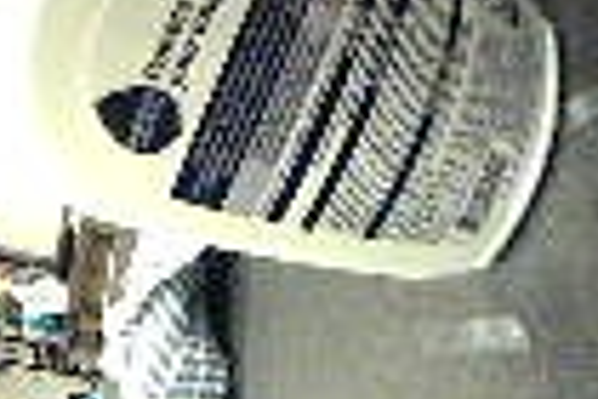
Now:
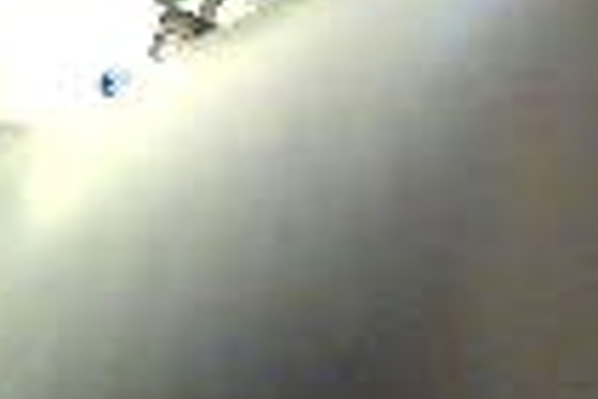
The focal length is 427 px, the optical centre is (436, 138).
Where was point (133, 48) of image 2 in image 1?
hidden
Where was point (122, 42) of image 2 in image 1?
hidden
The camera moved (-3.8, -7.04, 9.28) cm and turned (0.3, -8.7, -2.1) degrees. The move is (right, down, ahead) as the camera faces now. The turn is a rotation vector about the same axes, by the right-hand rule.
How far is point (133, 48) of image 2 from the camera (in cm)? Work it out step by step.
Match in image 1: hidden, so can't triangulate
Depth ≈ 84.1 cm
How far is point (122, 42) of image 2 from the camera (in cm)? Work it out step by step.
Match in image 1: hidden, so can't triangulate
Depth ≈ 82.1 cm
